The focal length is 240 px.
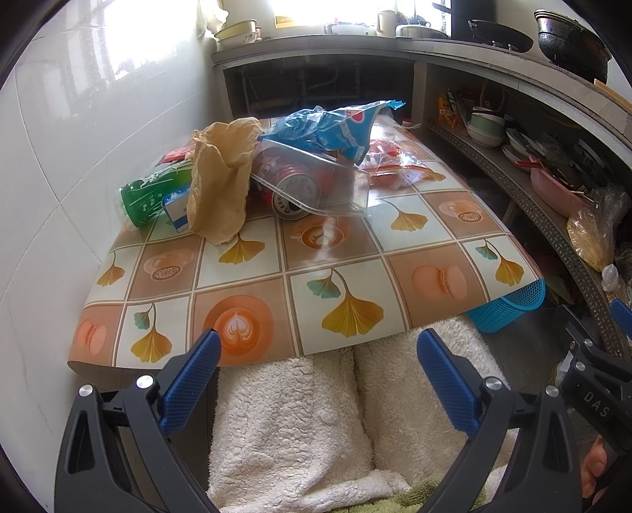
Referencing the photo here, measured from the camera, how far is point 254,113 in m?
1.43

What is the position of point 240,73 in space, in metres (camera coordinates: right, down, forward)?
(-0.495, -1.260, 1.154)

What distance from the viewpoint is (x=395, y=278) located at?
22.2cm

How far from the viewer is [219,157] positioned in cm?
27.2

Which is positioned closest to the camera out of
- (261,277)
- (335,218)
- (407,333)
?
(407,333)

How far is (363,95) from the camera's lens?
126.4cm

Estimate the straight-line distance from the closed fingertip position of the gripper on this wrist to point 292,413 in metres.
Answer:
0.09

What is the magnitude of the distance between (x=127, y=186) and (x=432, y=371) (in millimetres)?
392

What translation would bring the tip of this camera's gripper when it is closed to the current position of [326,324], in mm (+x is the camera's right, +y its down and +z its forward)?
(9, 15, 71)

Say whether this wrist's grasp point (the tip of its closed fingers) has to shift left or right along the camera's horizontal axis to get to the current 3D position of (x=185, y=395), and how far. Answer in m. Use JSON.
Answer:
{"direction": "left", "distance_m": 0.047}

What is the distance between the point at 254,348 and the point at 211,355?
98 mm

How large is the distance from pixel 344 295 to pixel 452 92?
1.20m

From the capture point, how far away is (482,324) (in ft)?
1.96

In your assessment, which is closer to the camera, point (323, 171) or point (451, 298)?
point (451, 298)

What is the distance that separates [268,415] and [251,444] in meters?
0.03

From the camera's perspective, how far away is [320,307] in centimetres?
20.9

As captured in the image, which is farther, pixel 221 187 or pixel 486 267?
pixel 221 187

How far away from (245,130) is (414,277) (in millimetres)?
277

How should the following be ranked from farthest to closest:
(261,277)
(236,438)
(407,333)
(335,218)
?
(335,218) → (261,277) → (407,333) → (236,438)

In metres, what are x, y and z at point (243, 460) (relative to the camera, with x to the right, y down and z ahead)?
(-0.056, 0.150, 0.137)

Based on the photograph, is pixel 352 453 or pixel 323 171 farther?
pixel 323 171

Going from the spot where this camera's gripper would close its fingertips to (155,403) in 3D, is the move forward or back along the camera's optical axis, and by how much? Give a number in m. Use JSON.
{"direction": "back", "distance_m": 0.074}

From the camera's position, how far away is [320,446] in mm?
149

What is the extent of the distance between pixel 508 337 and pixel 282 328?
803 millimetres

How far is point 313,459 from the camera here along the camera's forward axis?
139 millimetres

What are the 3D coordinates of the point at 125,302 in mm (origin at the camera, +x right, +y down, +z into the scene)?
(-223, 43, 218)

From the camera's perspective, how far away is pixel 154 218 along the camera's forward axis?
1.047 ft
